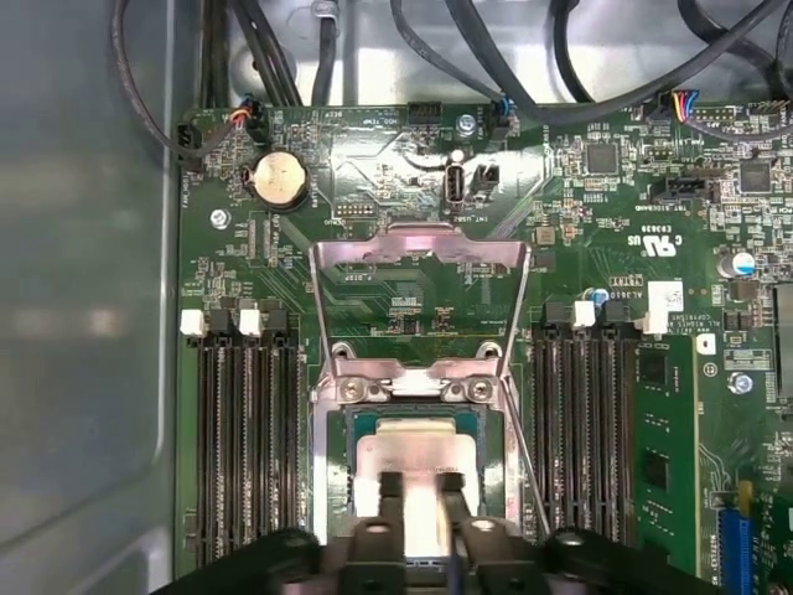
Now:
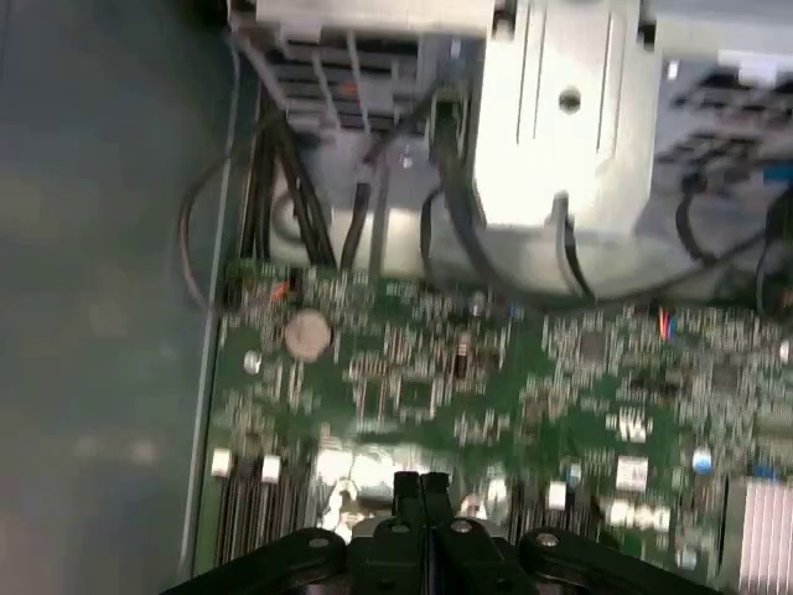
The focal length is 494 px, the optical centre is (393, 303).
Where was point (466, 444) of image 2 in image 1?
[473, 279]
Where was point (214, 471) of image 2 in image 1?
[187, 335]
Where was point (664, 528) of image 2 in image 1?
[711, 352]
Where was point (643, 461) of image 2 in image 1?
[676, 284]
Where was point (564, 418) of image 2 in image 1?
[581, 238]
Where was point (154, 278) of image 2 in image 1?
[81, 63]
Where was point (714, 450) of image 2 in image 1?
[755, 258]
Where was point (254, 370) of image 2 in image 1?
[223, 226]
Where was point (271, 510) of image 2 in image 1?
[258, 378]
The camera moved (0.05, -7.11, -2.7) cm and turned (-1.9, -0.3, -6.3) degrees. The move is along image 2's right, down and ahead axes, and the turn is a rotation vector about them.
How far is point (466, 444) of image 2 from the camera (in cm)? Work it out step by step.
Same point in image 1: (473, 279)
Lens distortion: small
With the camera's turn undone = (473, 279) rotated by (1.9, 0.3, 6.3) degrees = (479, 272)
Disparity in y = 272 - 444 = -172 px
Pixels from centre = 272 - 303 = -31 px
Depth = (focal length * move down - pixels from centre * move ahead) / disparity = (494 * (-7.11) - (-31) * (-2.7)) / (-172) = (-3512.34 - 83.7) / (-172) = -3596.04 / (-172) = 20.9 cm
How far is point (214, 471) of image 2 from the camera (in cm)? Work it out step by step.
Same point in image 1: (187, 335)
Lens distortion: small
With the camera's turn undone = (187, 335) rotated by (1.9, 0.3, 6.3) degrees = (189, 296)
Disparity in y = 296 - 471 = -175 px
Pixels from centre = 296 - 303 = -7 px
Depth = (focal length * move down - pixels from centre * move ahead) / disparity = (494 * (-7.11) - (-7) * (-2.7)) / (-175) = (-3512.34 - 18.9) / (-175) = -3531.24 / (-175) = 20.2 cm
